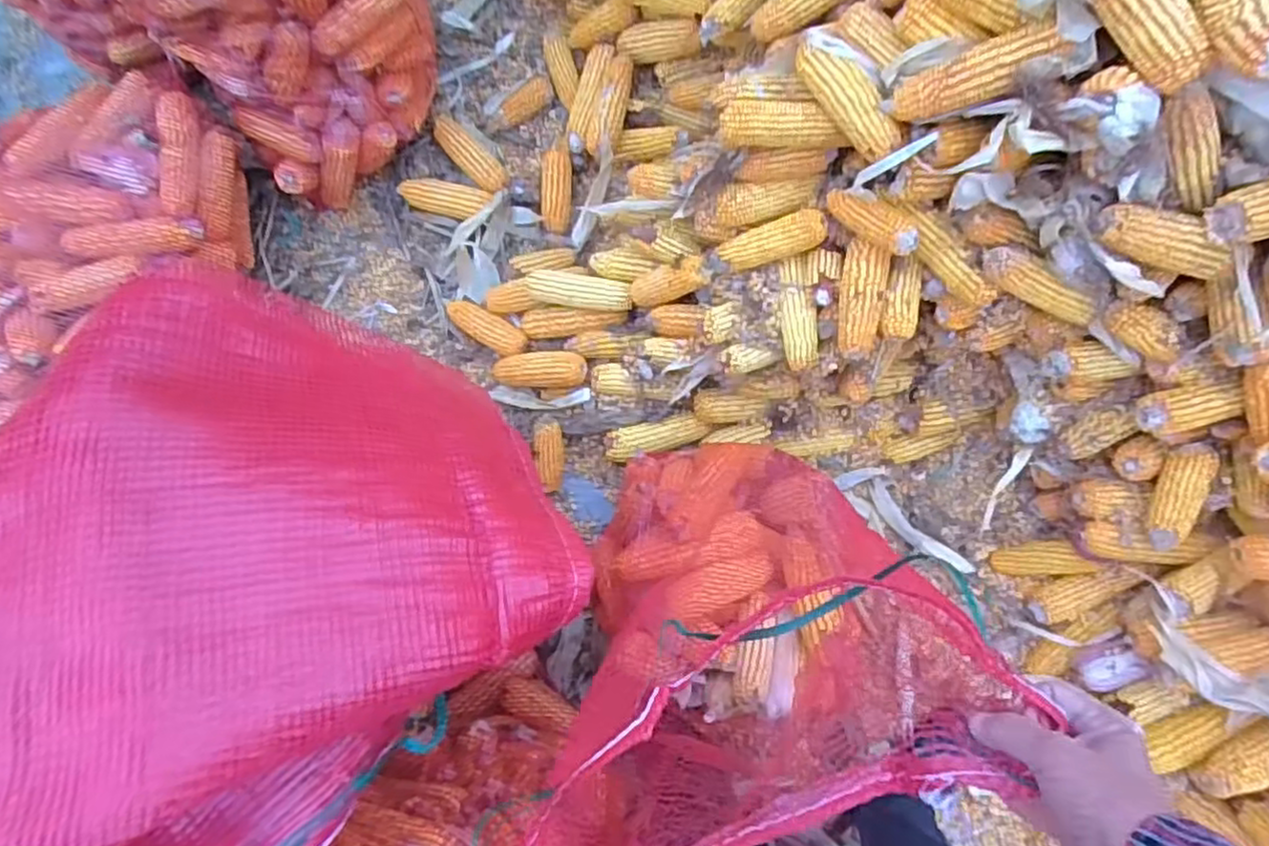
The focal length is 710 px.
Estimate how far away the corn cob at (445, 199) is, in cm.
111.6
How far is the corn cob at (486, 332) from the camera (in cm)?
113.4
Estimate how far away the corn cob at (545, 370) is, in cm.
109.6
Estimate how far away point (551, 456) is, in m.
1.104
